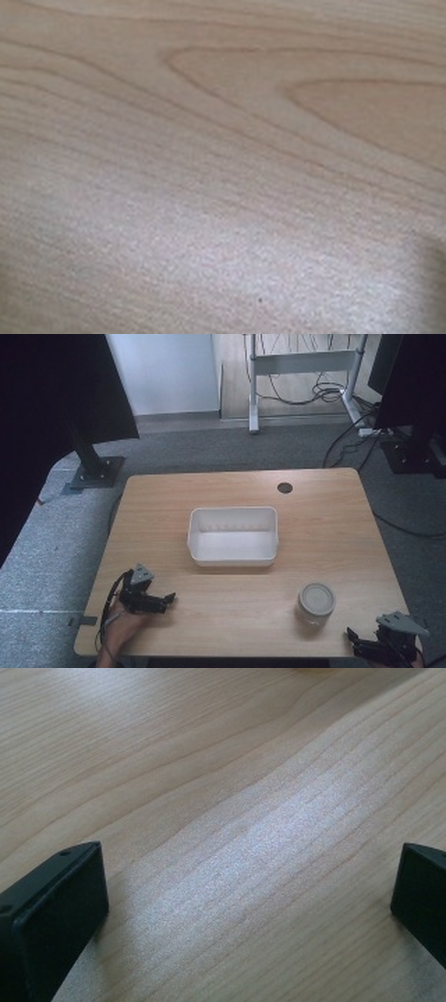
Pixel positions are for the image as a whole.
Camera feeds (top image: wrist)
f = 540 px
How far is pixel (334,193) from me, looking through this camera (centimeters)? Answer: I'd estimate 11.0 centimeters.
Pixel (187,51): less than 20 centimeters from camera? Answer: yes
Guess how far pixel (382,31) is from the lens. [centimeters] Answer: 13.2 centimeters, roughly.
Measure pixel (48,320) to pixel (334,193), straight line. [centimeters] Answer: They're about 6.0 centimeters apart.
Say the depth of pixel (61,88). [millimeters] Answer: Somewhere near 117 millimeters.
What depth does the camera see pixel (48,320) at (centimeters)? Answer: 9.3 centimeters or so.
